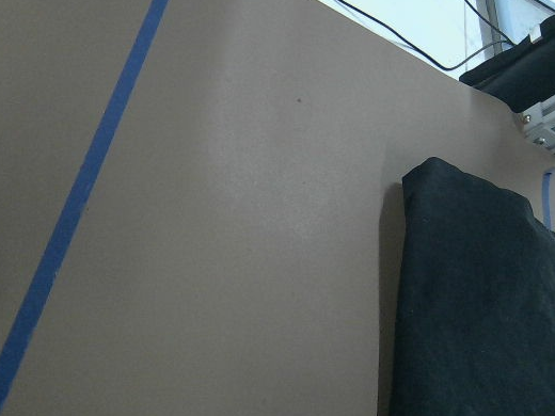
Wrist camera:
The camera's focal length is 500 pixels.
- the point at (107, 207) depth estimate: 28 cm.
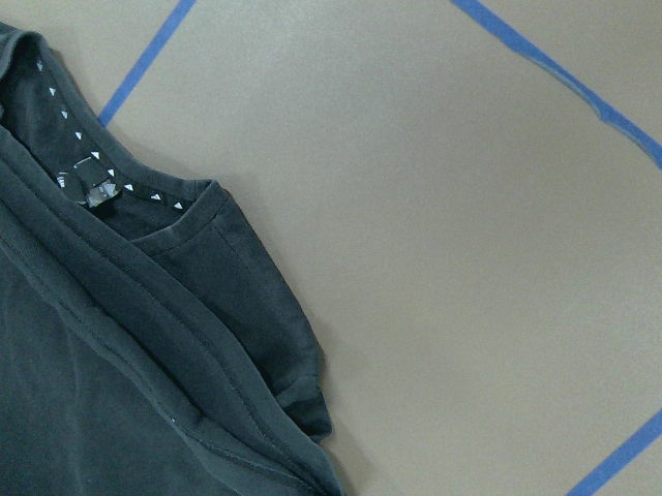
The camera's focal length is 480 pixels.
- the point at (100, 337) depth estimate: 34 cm.
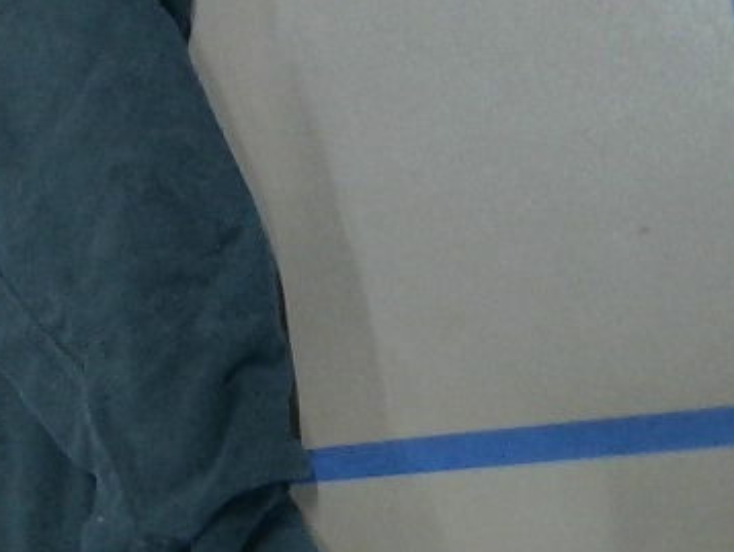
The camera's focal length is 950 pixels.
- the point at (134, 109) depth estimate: 28 cm.
